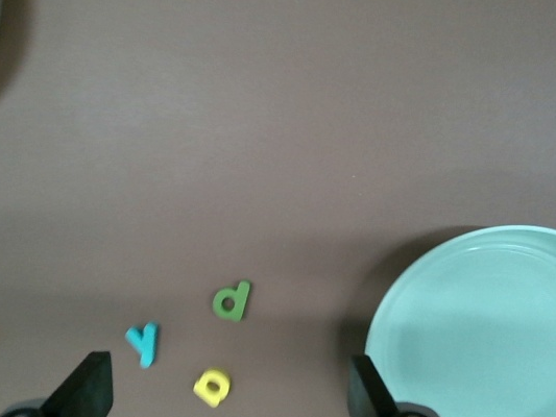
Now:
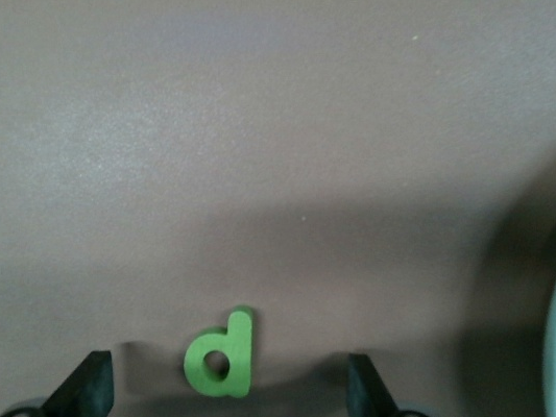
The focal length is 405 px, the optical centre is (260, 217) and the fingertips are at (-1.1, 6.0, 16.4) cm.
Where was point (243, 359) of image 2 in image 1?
[241, 304]
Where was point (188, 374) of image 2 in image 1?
[213, 305]
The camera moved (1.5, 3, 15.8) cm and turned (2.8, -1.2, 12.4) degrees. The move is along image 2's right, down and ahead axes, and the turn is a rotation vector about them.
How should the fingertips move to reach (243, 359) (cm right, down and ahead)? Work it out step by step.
Same point in image 1: (241, 304)
Lens distortion: small
With the camera's turn undone = (241, 304) rotated by (-2.8, 1.2, -12.4) degrees = (271, 326)
Disparity in y = 326 − 359 = -33 px
Pixels from centre = 326 − 217 = 109 px
Depth = (focal length × move down − pixels from centre × move ahead) ÷ disparity = (405 × 3 − 109 × 15.8) ÷ (-33) = (1215 − 1722.2) ÷ (-33) = -507.2 ÷ (-33) = 15.4 cm
Right of the camera = (x − centre x) × depth ÷ focal length = (243 − 260) × 15.4 ÷ 405 = -0.6 cm
Down from the camera = (y − centre y) × depth ÷ focal length = (359 − 217) × 15.4 ÷ 405 = 5.4 cm
From the fingertips = (right, down, depth) − fingertips = (-0.6, 5.4, 15.4) − (-1.1, 6.0, 16.4) = (0.5, -0.6, -1.0) cm
Between the fingers? yes
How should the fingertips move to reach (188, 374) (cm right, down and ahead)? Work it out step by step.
Same point in image 1: (213, 305)
Lens distortion: small
With the camera's turn undone = (213, 305) rotated by (-2.8, 1.2, -12.4) degrees = (243, 333)
Disparity in x = 243 − 188 = 55 px
Pixels from centre = 243 − 260 = -17 px
Depth = (focal length × move right − pixels from centre × move ahead) ÷ disparity = (405 × 1.5 − (-17) × 15.8) ÷ 55 = (607.5 − (-268.6)) ÷ 55 = 876.1 ÷ 55 = 15.9 cm
Right of the camera = (x − centre x) × depth ÷ focal length = (188 − 260) × 15.9 ÷ 405 = -2.8 cm
Down from the camera = (y − centre y) × depth ÷ focal length = (374 − 217) × 15.9 ÷ 405 = 6.2 cm
From the fingertips = (right, down, depth) − fingertips = (-2.8, 6.2, 15.9) − (-1.1, 6.0, 16.4) = (-1.7, 0.2, -0.5) cm
Between the fingers? yes
